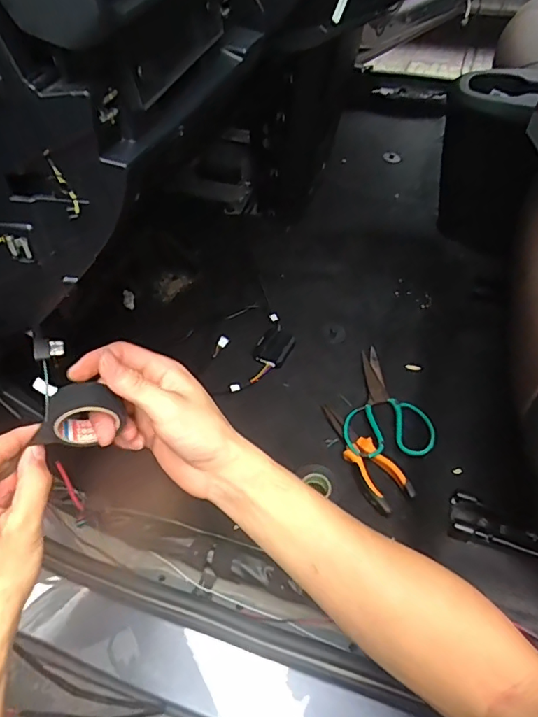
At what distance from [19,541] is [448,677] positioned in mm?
285

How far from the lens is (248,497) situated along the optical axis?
1.183ft

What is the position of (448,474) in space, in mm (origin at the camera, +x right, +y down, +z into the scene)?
(221, 144, 640)

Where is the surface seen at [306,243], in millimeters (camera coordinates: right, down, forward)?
(68, -208, 927)

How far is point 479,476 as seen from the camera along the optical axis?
632 millimetres

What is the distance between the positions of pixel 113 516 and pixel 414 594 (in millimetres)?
367

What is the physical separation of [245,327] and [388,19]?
1.313 m

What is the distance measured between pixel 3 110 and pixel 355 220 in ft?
2.811

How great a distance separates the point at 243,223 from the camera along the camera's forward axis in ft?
3.035

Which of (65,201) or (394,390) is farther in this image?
(394,390)

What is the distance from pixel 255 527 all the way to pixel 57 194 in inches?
9.94

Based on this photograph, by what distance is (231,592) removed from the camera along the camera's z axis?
0.549m

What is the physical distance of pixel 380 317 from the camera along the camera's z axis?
88.1 centimetres

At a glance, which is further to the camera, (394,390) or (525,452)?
(394,390)

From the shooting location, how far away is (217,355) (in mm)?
822

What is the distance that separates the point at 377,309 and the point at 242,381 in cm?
28.3

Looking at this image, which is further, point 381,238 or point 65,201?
point 381,238

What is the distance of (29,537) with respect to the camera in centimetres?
32.1

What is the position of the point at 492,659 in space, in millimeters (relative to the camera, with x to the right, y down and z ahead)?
(145, 195, 338)

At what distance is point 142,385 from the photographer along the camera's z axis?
336 millimetres

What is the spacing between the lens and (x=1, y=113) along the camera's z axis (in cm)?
21.4

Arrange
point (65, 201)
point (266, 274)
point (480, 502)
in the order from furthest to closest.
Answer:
point (266, 274), point (480, 502), point (65, 201)

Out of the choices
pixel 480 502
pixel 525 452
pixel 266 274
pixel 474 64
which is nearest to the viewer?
pixel 525 452
